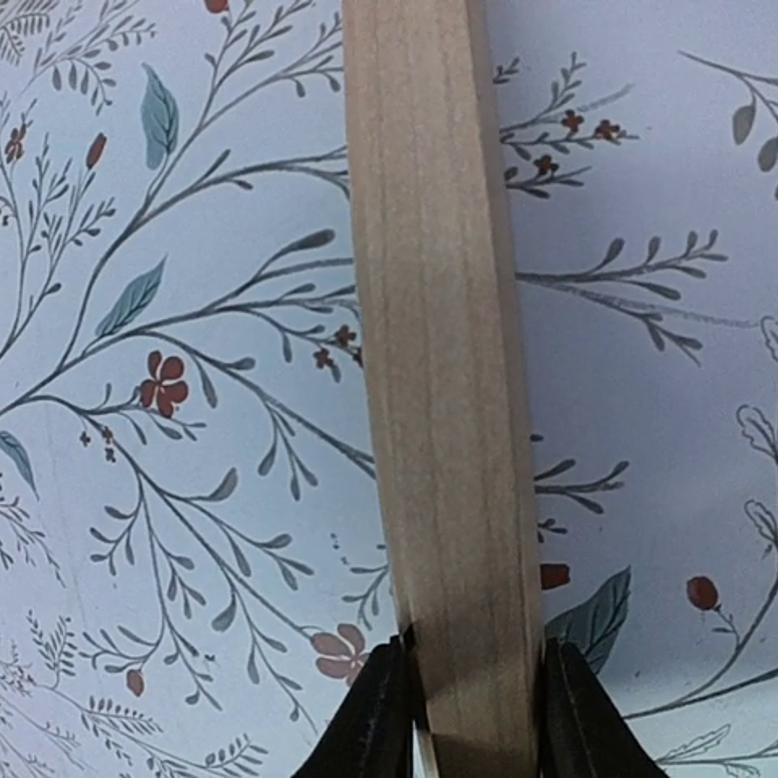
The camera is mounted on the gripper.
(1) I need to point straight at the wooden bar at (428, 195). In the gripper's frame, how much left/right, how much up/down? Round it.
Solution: Left by 0.01 m, up by 0.08 m.
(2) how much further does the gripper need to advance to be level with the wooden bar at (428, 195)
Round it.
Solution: 0.02 m.
